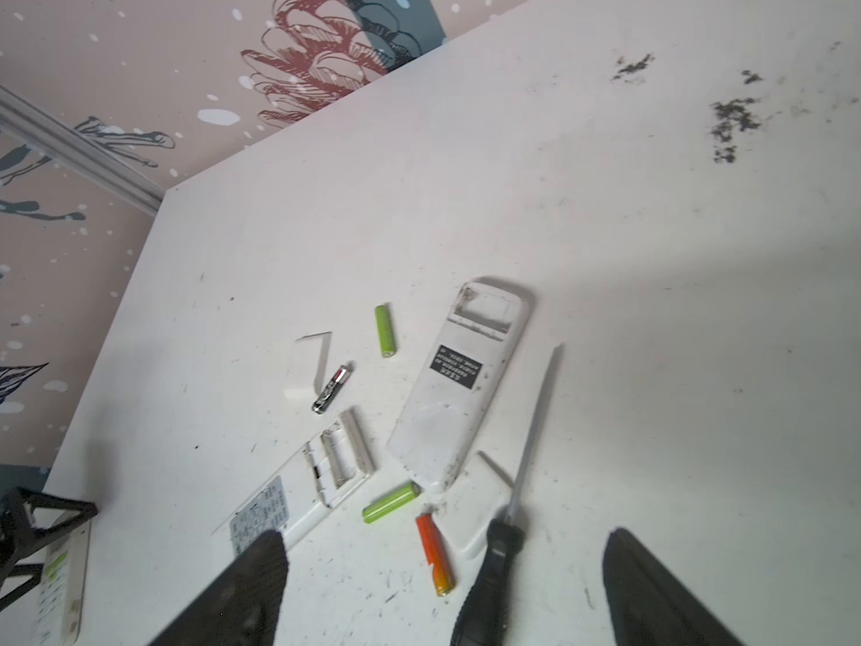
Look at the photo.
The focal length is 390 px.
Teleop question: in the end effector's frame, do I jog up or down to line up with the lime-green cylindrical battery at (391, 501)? down
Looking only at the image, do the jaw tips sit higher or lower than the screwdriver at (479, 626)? higher
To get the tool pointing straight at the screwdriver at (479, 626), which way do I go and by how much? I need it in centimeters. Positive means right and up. +1.9, -13.6
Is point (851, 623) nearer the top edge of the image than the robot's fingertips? no
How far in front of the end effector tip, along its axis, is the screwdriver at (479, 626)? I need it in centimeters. 5.3
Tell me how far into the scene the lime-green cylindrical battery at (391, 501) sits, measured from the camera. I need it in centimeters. 25.9
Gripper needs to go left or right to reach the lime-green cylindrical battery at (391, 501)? left
